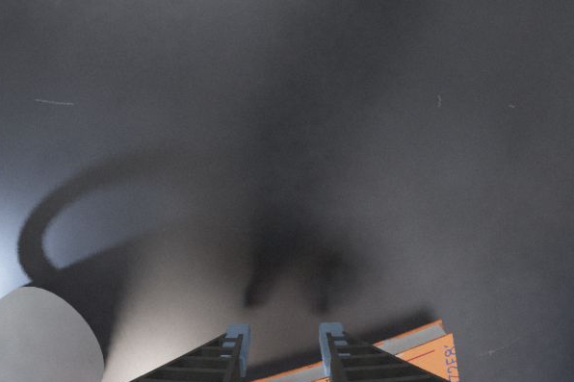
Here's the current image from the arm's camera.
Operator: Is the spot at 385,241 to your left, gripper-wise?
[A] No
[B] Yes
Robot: [A]
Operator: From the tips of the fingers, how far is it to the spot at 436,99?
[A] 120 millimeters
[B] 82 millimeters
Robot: [A]
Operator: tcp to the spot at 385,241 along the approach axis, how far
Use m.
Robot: 0.011 meters
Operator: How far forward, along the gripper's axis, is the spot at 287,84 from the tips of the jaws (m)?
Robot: 0.009 meters
